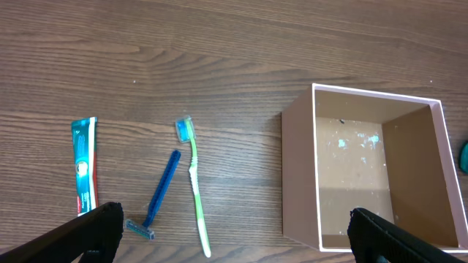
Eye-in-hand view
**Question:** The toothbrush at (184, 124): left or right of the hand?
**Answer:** left

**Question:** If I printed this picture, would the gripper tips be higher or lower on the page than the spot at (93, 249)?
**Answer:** higher

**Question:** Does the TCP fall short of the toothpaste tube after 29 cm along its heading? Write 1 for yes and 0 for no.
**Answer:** 0

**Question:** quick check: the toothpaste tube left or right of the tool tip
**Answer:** left

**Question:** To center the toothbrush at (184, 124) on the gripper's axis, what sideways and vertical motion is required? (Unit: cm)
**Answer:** 7.0 to the left, 6.5 down

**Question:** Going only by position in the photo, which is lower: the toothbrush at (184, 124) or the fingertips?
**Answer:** the fingertips

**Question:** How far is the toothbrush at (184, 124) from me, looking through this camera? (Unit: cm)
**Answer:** 33.3

